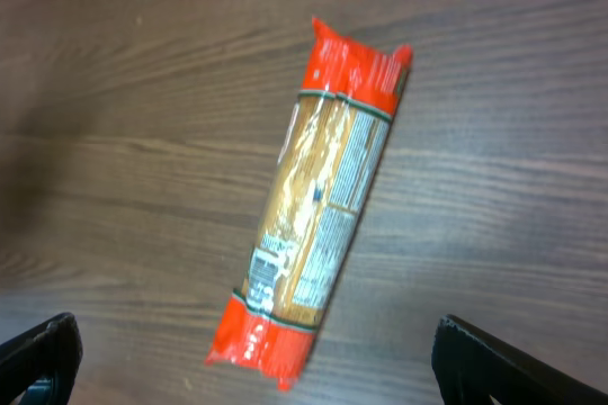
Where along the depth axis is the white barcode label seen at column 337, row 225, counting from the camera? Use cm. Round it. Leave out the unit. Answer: 29
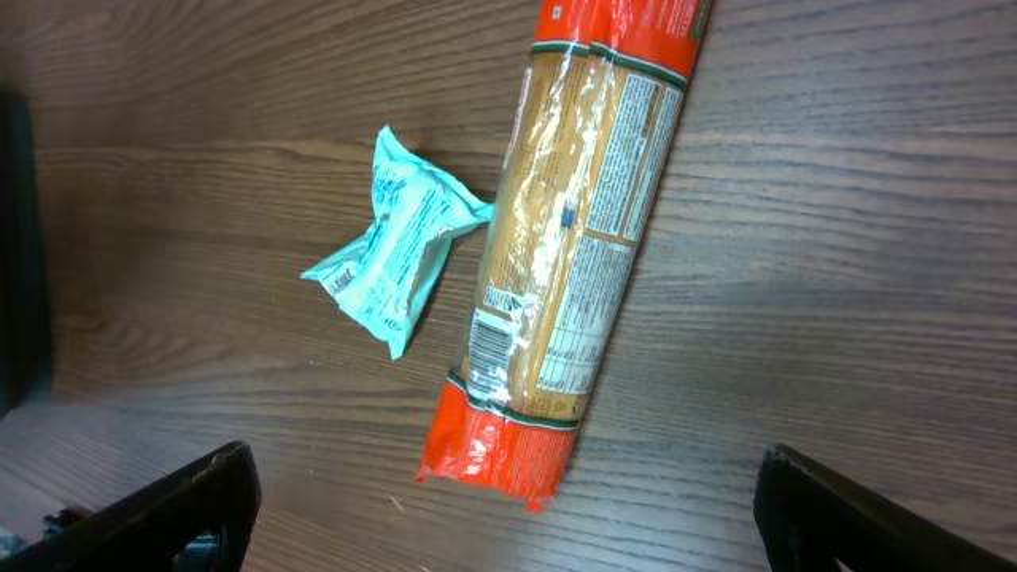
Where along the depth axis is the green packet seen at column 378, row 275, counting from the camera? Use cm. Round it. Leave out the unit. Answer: 31
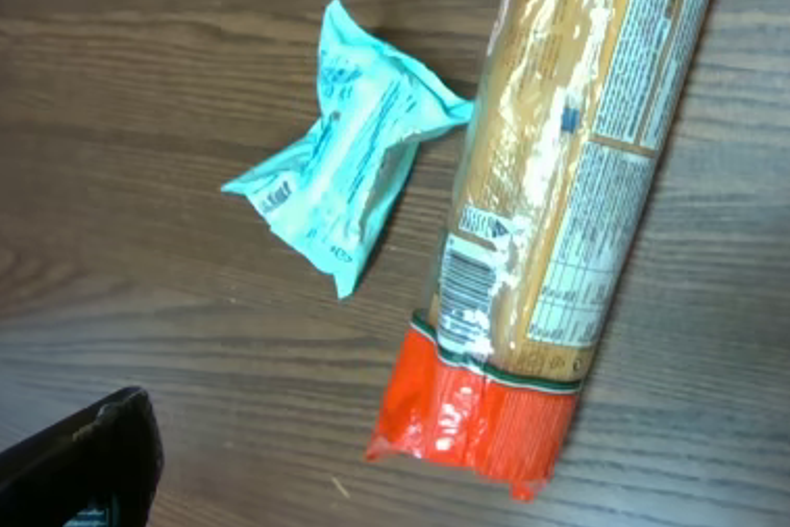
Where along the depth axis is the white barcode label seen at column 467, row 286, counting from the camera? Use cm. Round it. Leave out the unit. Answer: 27
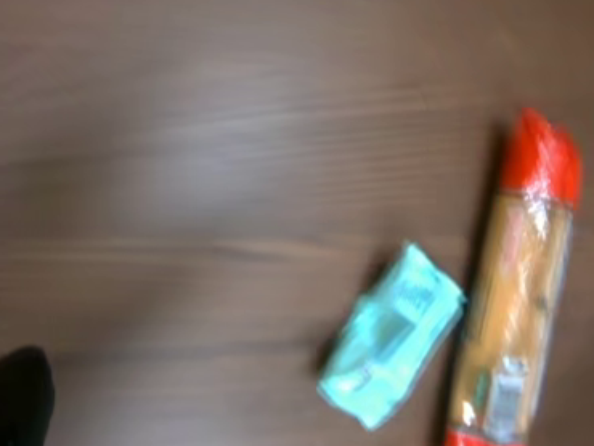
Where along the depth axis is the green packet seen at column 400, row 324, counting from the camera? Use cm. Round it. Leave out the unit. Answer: 36
